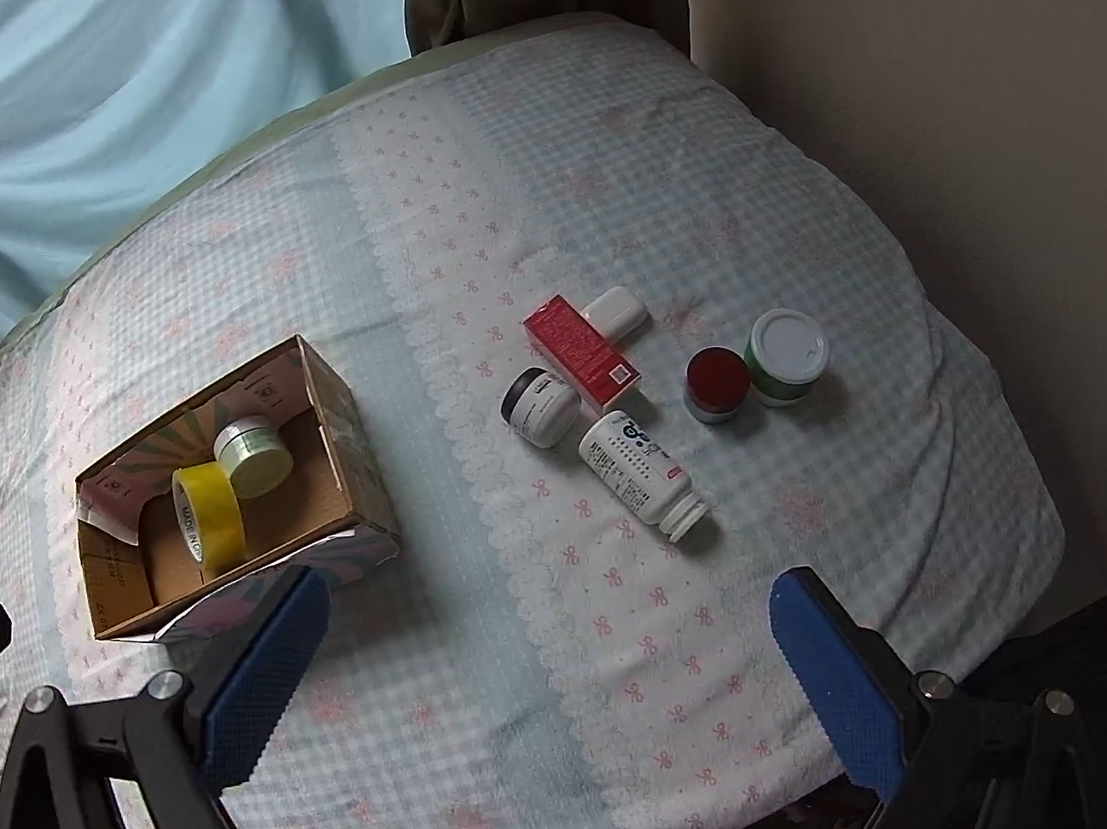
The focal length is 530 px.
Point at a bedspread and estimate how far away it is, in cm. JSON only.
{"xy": [556, 697], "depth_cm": 36.2}
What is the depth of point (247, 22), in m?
0.619
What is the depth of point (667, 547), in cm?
39.7
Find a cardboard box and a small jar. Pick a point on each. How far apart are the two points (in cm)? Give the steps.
Cardboard box: at (119, 531), depth ≈ 40.4 cm
Small jar: at (542, 404), depth ≈ 40.3 cm
Offset in the image plane ≈ 46.0 cm
Depth offset = 40.4 - 40.3 = 0.1 cm
Straight-line distance = √(offset in the image plane² + depth offset²) = √(46.0² + 0.1²) = 46.0 cm
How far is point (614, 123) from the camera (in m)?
0.560
